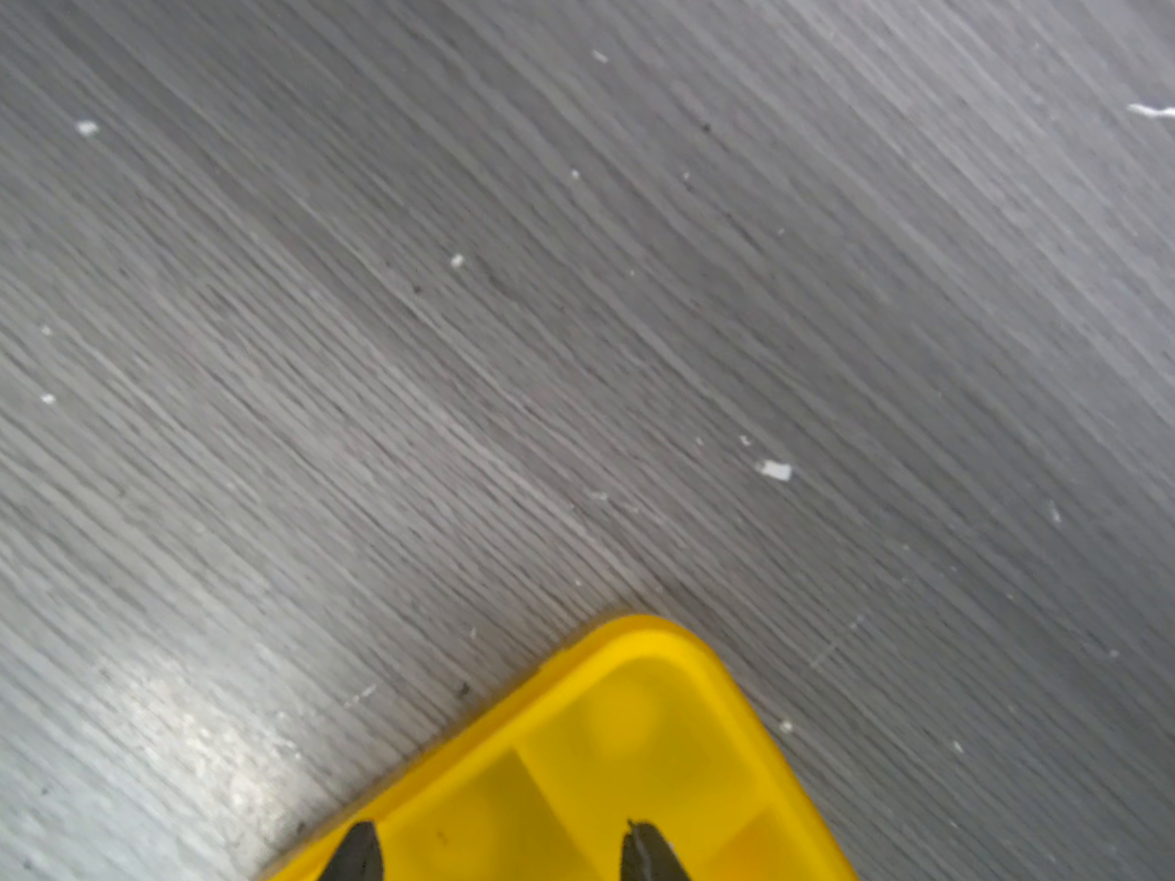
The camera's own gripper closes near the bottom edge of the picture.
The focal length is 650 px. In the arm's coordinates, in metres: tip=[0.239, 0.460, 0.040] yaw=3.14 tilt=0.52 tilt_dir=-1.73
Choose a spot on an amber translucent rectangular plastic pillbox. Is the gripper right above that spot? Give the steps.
Amber translucent rectangular plastic pillbox: at (676, 770)
Spot straight below the gripper: (524, 818)
Offset right in the image ~ 0.025 m
Offset up in the image ~ 0.007 m
Image right, in the arm's axes = (cos(yaw), sin(yaw)) = (cos(3.14), sin(3.14)) = (-1.000, 0.002)
Image up, in the arm's axes = (-sin(yaw), cos(yaw)) = (-0.002, -1.000)
Move = offset right * image right + offset up * image up = 0.025 * (-1.000, 0.002) + 0.007 * (-0.002, -1.000) = (-0.025, -0.007) m
New position = tip + move = (0.239, 0.460) + (-0.025, -0.007) = (0.214, 0.453) m
Length of the move = sqrt((-0.025)**2 + (-0.007)**2) = 0.026 m
Lined up (within 0.02 m)? 0.026 >= 0.02, so no
